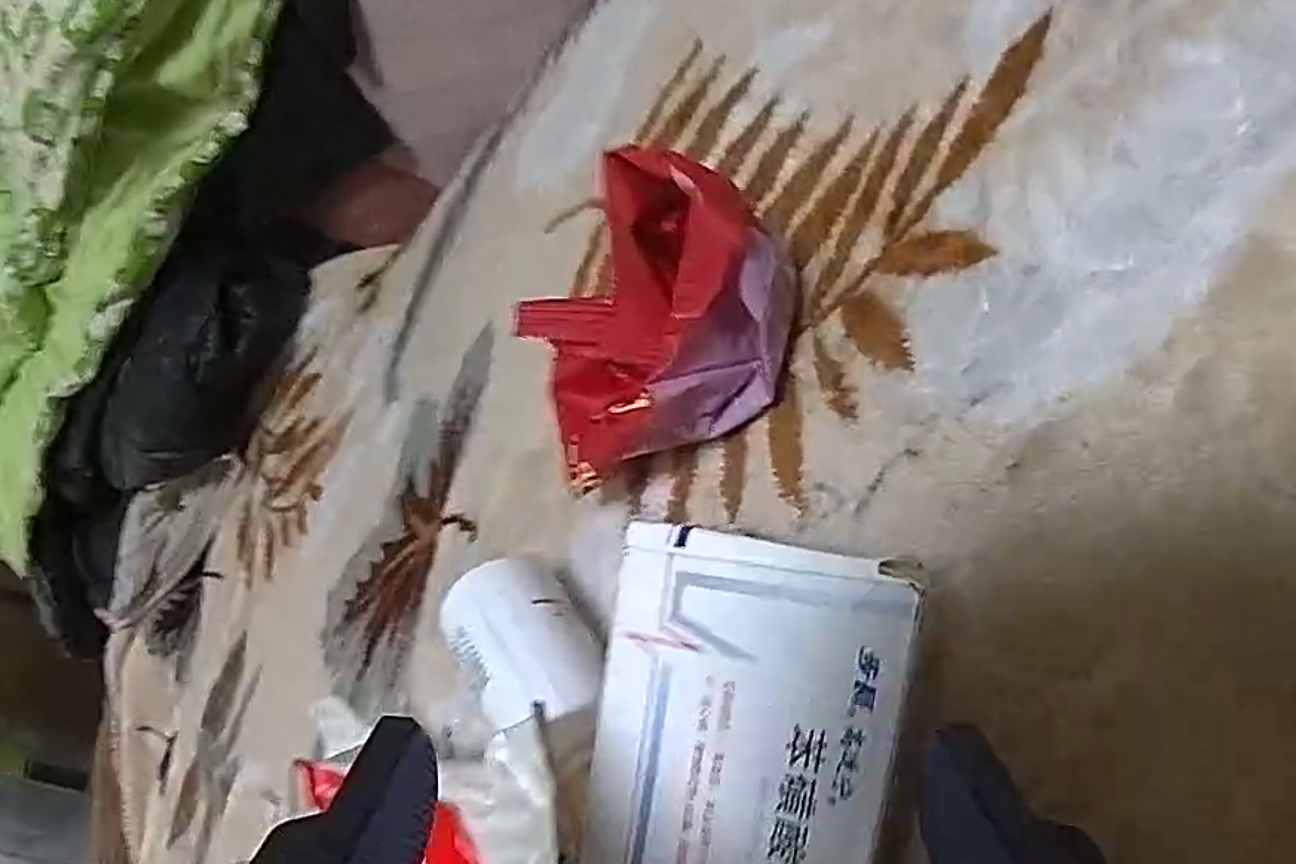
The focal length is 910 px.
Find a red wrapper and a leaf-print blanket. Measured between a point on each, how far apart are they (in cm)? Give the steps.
Red wrapper: at (674, 358), depth ≈ 17.1 cm
Leaf-print blanket: at (1277, 49), depth ≈ 10.8 cm
Offset in the image plane ≈ 10.6 cm
Depth offset = 17.1 - 10.8 = 6.3 cm
Straight-line distance = √(offset in the image plane² + depth offset²) = √(10.6² + 6.3²) = 12.3 cm
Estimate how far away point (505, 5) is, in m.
0.396
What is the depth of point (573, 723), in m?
0.168
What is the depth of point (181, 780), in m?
0.510
